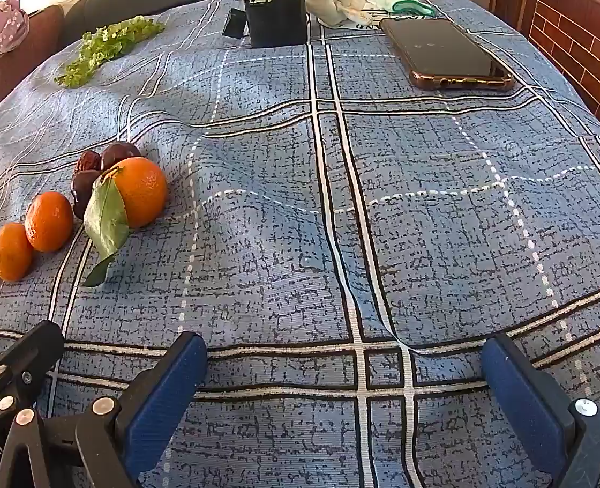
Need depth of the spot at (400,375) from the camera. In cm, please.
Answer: 9.0 cm
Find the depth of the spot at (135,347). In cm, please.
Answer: 12.0 cm
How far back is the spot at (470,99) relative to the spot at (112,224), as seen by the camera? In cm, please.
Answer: 5.3 cm
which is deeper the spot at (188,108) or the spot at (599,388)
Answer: the spot at (188,108)
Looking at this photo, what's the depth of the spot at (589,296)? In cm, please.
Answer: 8.7 cm
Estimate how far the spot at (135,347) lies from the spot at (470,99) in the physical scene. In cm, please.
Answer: 23.5 cm
